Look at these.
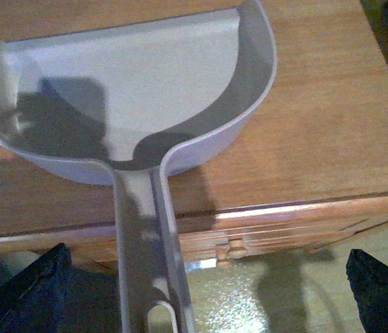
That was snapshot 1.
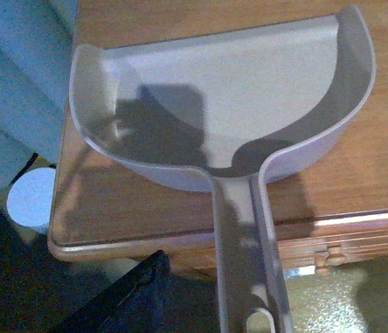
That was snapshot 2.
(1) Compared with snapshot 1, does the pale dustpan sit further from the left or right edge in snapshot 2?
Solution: left
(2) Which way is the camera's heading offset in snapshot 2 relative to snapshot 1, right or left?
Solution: left
